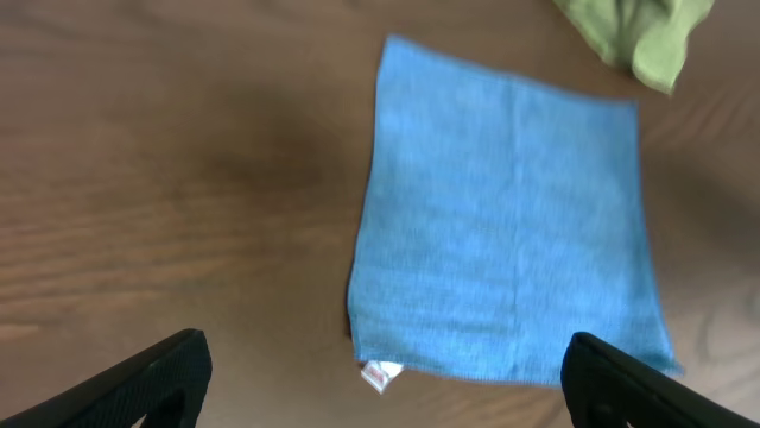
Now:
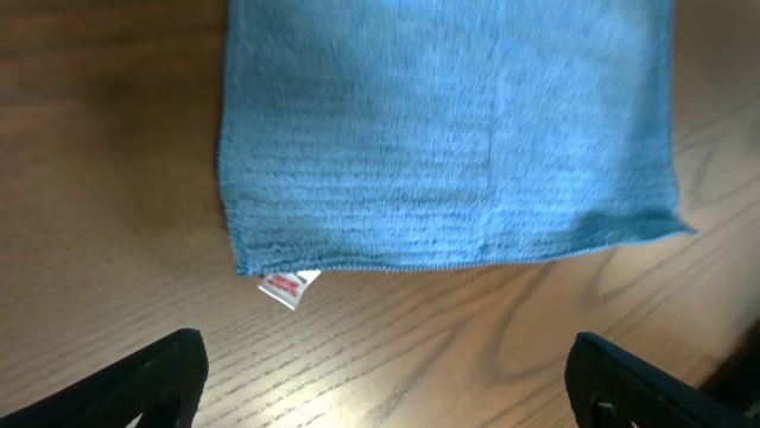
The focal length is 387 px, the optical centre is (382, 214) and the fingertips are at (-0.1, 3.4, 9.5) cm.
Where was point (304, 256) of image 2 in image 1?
[392, 353]
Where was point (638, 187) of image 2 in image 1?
[638, 333]
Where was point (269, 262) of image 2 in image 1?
[372, 353]
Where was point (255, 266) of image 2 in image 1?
[364, 354]
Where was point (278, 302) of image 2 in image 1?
[371, 386]
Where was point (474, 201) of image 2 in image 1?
[504, 332]
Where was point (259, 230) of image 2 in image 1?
[367, 334]
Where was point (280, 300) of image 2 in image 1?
[373, 383]
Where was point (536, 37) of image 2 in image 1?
[543, 228]
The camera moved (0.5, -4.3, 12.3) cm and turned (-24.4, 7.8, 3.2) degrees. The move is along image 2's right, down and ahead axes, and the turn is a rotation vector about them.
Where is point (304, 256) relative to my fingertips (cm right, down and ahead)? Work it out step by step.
Same point in image 1: (392, 353)
Lens distortion: small
Without the rotation = (392, 353) rotated by (24.4, -7.8, -3.2) degrees = (342, 183)
Shift in y = 183 − 256 = -73 px
Pixels from centre = 183 − 214 = -31 px
Depth = (focal length × move down − pixels from centre × move ahead) ÷ shift = (387 × (-4.3) − (-31) × 12.3) ÷ (-73) = (-1664.1 − (-381.3)) ÷ (-73) = -1282.8 ÷ (-73) = 17.6 cm
Right of the camera = (x − centre x) × depth ÷ focal length = (304 − 382) × 17.6 ÷ 387 = -3.5 cm
Down from the camera = (y − centre y) × depth ÷ focal length = (256 − 214) × 17.6 ÷ 387 = 1.9 cm
Offset = (right, down, depth) − fingertips = (-3.5, 1.9, 17.6) − (-0.1, 3.4, 9.5) = (-3.4, -1.5, 8.1) cm
Is that point where the fingertips would close? no
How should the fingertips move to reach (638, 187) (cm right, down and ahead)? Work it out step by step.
Same point in image 1: (638, 333)
Lens distortion: small
Without the rotation = (638, 333) rotated by (24.4, -7.8, -3.2) degrees = (563, 150)
Shift in x = 563 − 638 = -75 px
Pixels from centre = 563 − 382 = 181 px
Depth = (focal length × move right − pixels from centre × move ahead) ÷ shift = (387 × 0.5 − 181 × 12.3) ÷ (-75) = (193.5 − 2226.3) ÷ (-75) = -2032.8 ÷ (-75) = 27.1 cm
Right of the camera ≈ 18.1 cm
Down from the camera ≈ -1.9 cm
Offset = (right, down, depth) − fingertips = (18.1, -1.9, 27.1) − (-0.1, 3.4, 9.5) = (18.2, -5.3, 17.6) cm
Is that point where the fingertips would close? no
